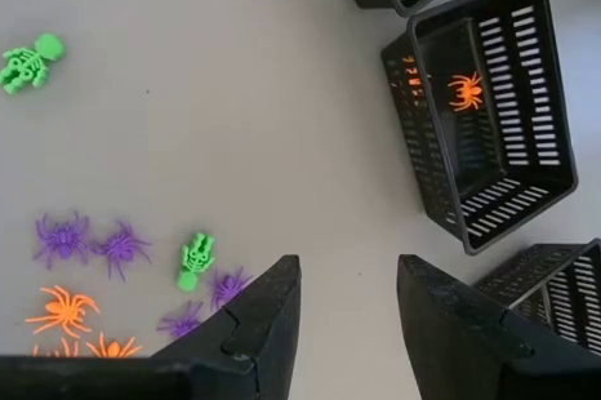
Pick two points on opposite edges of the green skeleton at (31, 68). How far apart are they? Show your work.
Real size ≈ 1.9 cm
Endpoints: (22, 48), (39, 87)
Size in pixels = sqrt((39 - 22)^2 + (87 - 48)^2) = 43 px
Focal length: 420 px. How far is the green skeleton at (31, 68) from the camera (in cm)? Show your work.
Depth = focal length * real size / size in pixels = 420 * 1.9 / 43 = 18.6 cm
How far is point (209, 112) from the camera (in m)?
0.246
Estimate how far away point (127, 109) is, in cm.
22.8
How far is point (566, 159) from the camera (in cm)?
30.1
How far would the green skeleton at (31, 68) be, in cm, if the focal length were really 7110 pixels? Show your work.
Depth = focal length * real size / size in pixels = 7110 * 1.9 / 43 = 314.2 cm
